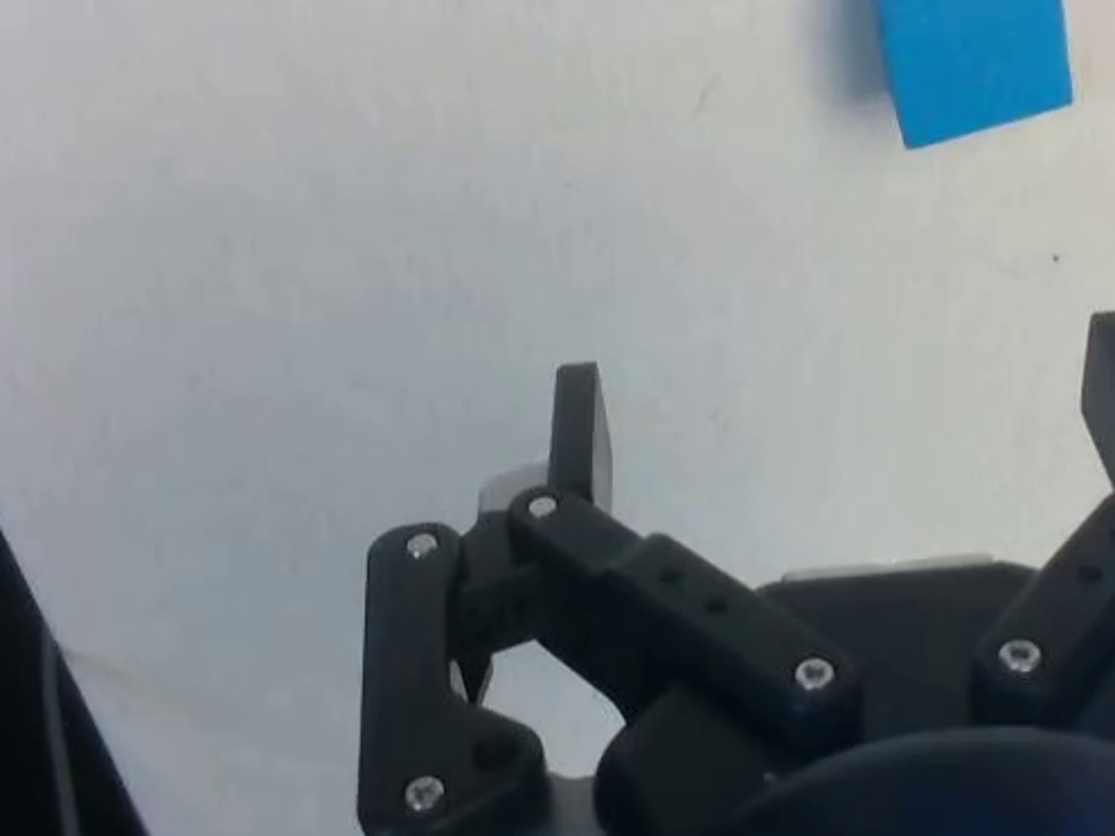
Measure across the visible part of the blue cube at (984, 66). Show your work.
Physical span ≈ 5.1 cm
Opposite edges: (885, 75), (1067, 59)
Apparent span = √((1067 - 885)² + (75 - 59)²) = 183 px
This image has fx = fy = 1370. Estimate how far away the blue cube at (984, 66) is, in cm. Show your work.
Depth = focal length × physical span / apparent span = 1370 × 5.1 / 183 = 38.2 cm
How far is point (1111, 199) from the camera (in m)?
0.48
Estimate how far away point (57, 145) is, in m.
0.47
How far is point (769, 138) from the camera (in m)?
0.47
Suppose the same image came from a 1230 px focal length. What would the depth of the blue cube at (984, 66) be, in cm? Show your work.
Depth = focal length × physical span / apparent span = 1230 × 5.1 / 183 = 34.3 cm
